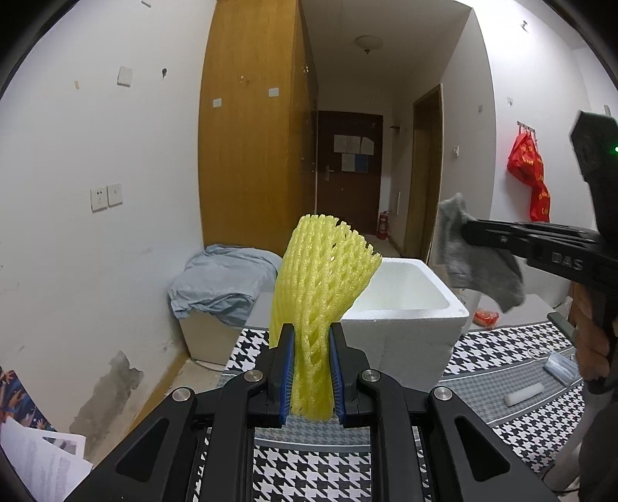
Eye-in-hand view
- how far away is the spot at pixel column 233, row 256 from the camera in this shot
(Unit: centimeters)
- Around 139.9 centimeters.
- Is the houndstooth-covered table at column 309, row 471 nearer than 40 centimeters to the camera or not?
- yep
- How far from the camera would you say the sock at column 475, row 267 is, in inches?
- 6.0 inches.
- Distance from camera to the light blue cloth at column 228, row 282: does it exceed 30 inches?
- yep
